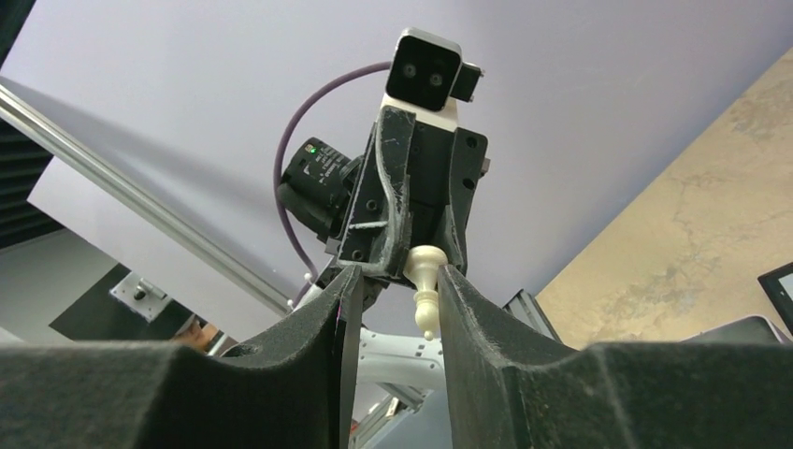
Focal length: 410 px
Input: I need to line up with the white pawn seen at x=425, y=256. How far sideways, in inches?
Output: Right by 0.4 inches
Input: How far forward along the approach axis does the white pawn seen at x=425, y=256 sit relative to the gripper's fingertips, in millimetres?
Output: 12 millimetres
